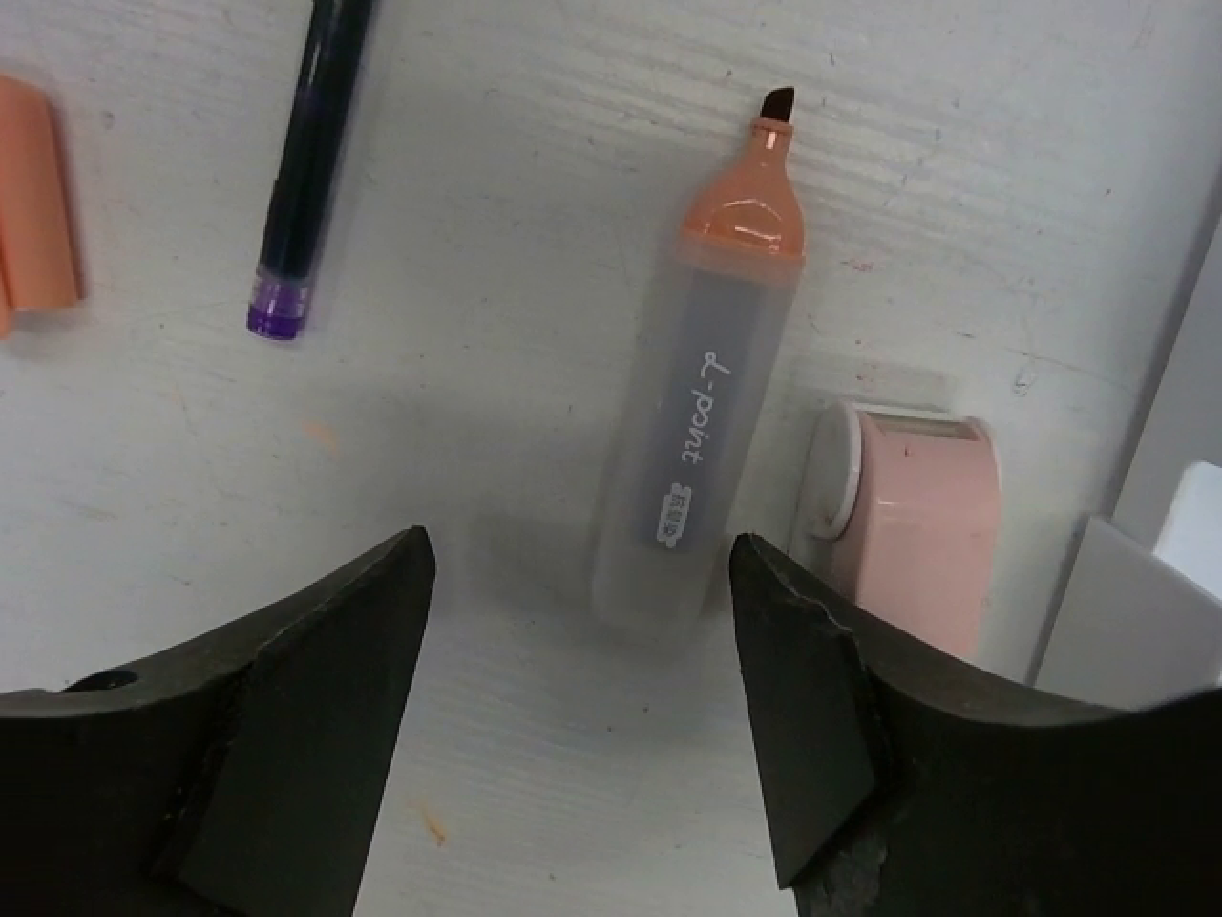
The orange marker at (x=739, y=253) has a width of 2.5 centimeters.
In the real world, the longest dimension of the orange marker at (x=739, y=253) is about 11.0 centimeters.
